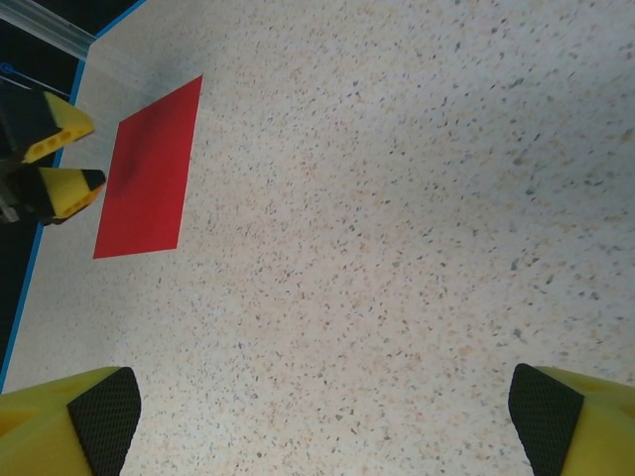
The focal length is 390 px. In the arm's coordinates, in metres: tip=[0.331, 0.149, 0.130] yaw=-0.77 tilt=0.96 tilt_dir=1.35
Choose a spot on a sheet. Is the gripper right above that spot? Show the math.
Sheet: pixel (149, 178)
Going straight down, the gripper lands at: (477, 375)
Gap right in the image ≈ -0.332 m
Gap up in the image ≈ 0.210 m
Image right, in the arm's axes = (cos(yaw), sin(yaw)) = (cos(-0.77), sin(-0.77)) = (0.718, -0.696)
Image up, in the arm's axes = (-sin(yaw), cos(yaw)) = (0.696, 0.718)
Move = gap right × image right + gap up × image up = -0.332 × (0.718, -0.696) + 0.210 × (0.696, 0.718) = (-0.092, 0.382) m
Target = tip + move = (0.331, 0.149) + (-0.092, 0.382) = (0.239, 0.531) m
Distance to move = √((-0.092)² + 0.382²) = 0.393 m
Lined up (within 0.02 m)? 0.393 ≥ 0.02, so no
